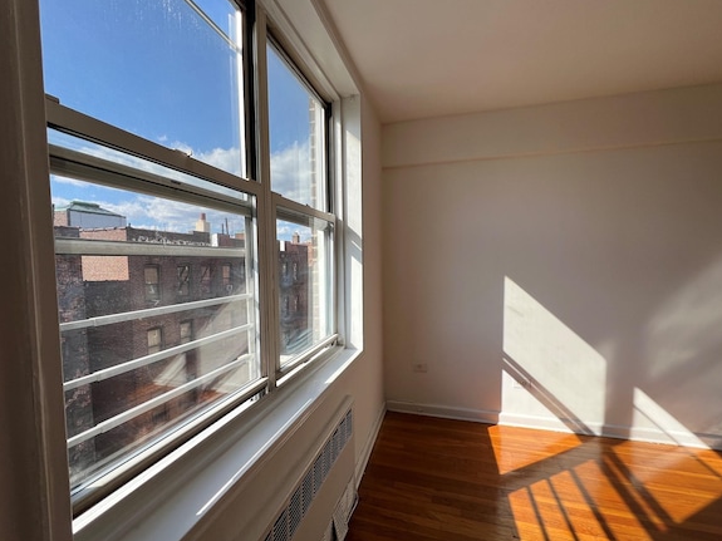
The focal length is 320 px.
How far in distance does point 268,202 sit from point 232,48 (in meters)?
0.58

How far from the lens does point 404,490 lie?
1961 mm

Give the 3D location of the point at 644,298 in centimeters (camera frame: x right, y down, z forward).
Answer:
(217, 22, 251)

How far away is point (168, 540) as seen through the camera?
0.66m

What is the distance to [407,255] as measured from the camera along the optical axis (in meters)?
2.97

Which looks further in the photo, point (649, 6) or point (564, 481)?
point (564, 481)

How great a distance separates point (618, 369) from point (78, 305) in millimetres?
3311

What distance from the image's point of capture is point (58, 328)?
18.5 inches

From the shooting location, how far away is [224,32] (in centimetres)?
121

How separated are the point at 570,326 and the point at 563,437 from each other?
0.88 m

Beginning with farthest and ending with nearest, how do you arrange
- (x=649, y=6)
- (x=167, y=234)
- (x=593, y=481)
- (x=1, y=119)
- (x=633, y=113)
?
1. (x=633, y=113)
2. (x=593, y=481)
3. (x=649, y=6)
4. (x=167, y=234)
5. (x=1, y=119)

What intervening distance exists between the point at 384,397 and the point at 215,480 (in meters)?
2.40

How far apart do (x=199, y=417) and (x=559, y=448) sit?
103 inches

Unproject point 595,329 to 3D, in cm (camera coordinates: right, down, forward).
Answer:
(187, 48, 259)

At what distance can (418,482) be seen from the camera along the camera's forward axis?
2.03 meters

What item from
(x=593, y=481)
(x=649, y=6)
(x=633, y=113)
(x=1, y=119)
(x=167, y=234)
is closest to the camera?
(x=1, y=119)

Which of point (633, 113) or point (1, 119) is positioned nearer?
point (1, 119)

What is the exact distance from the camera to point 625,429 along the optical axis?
2542mm

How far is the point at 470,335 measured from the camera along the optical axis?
2.85 metres

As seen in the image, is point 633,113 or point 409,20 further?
point 633,113

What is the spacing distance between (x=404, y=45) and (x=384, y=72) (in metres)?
0.28

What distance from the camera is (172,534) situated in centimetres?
67

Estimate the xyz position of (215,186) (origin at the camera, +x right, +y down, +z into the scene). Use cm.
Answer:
(-49, -28, 109)
